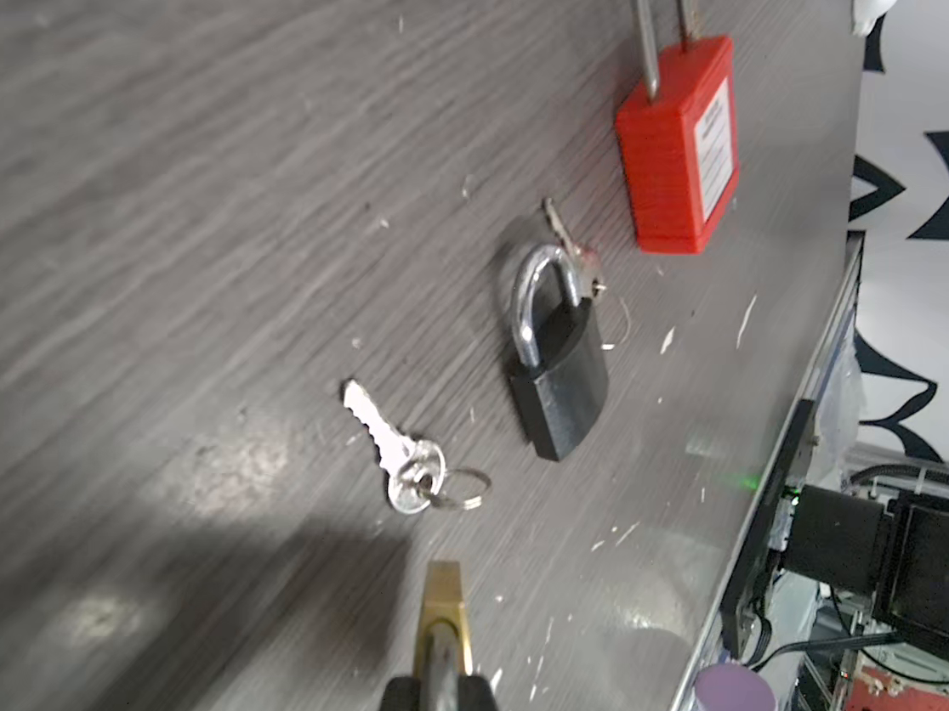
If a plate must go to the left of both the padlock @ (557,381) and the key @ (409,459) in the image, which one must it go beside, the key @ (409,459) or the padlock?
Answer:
the key
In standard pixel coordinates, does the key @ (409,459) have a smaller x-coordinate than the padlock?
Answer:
yes
